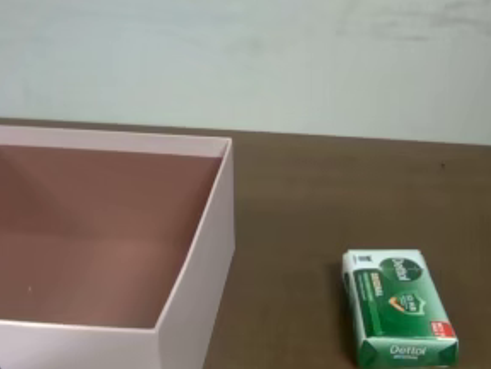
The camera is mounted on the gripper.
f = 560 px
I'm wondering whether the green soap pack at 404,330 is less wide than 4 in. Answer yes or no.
yes

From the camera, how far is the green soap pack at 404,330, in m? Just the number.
0.315

